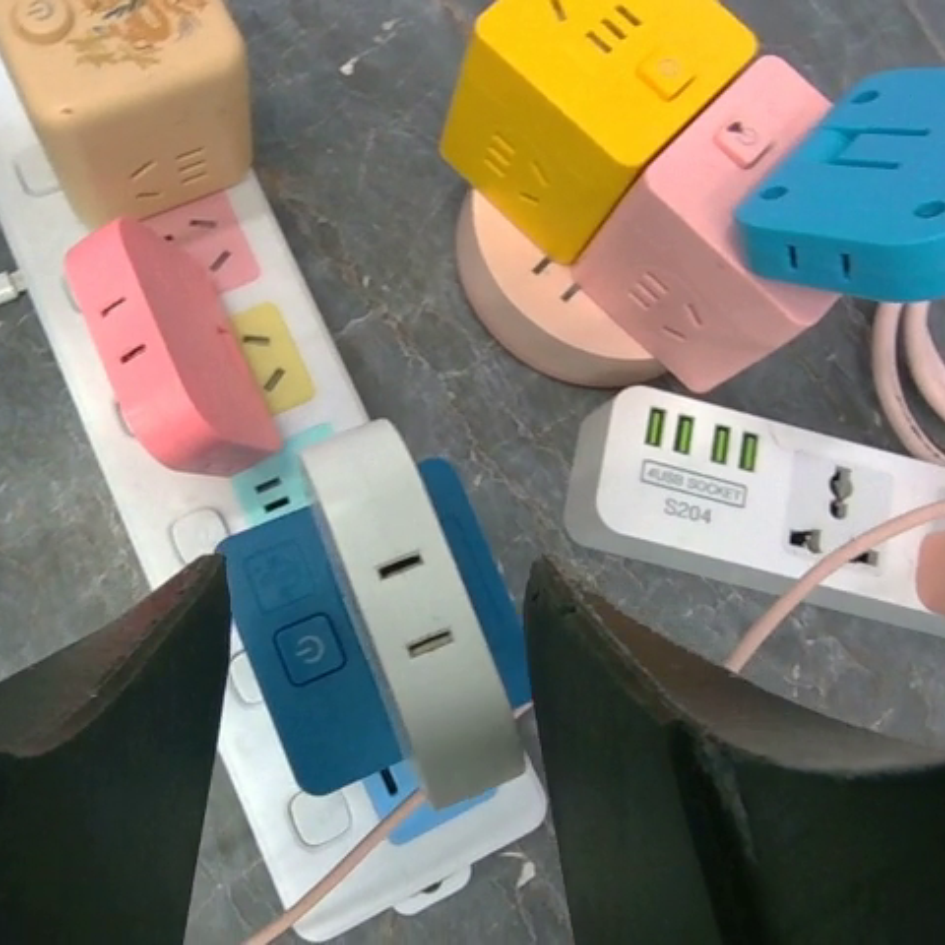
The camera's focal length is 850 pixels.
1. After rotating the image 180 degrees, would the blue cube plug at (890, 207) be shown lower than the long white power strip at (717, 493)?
yes
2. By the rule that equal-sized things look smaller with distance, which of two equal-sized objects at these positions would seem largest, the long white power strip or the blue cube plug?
the blue cube plug
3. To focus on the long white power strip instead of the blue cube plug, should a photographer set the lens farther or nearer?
farther
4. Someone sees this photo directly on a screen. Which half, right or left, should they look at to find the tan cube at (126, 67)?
left
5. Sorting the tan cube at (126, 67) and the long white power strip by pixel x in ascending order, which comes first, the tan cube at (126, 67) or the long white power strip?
the tan cube
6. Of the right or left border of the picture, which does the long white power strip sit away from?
left
